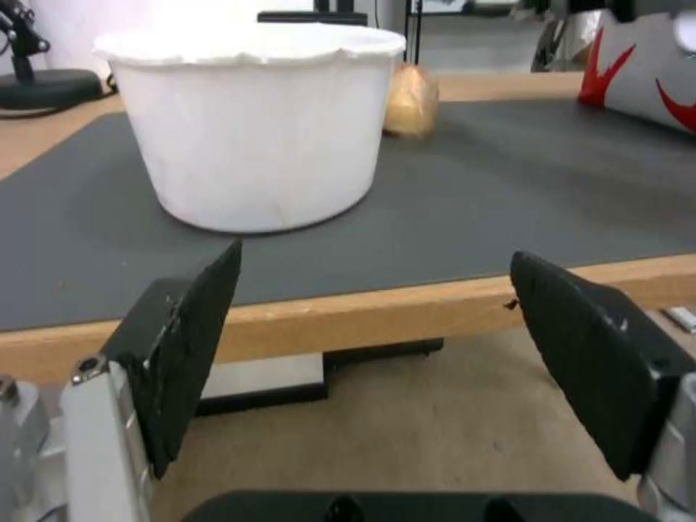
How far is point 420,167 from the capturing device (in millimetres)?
350

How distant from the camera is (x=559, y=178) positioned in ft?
1.097

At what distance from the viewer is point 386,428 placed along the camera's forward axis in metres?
1.085

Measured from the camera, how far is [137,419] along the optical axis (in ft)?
0.248

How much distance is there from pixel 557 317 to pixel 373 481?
0.973 meters

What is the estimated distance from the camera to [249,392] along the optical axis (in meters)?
1.134

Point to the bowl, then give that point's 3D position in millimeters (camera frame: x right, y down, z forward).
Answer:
[253,122], at (-55, -62, 208)

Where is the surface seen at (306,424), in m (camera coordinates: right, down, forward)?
(-0.127, 0.378, 1.095)

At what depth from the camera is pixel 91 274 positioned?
0.717ft

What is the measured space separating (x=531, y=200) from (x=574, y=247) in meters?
0.061

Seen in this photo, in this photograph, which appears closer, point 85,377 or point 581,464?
point 85,377

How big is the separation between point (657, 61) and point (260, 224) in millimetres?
522

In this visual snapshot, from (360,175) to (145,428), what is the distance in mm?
216

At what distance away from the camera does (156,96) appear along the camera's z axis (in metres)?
0.206

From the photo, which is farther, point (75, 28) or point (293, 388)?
point (293, 388)

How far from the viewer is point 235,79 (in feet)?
0.636

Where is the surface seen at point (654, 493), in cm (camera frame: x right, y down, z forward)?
(6.6, 3.7, 7.5)

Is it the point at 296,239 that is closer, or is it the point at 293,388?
the point at 296,239
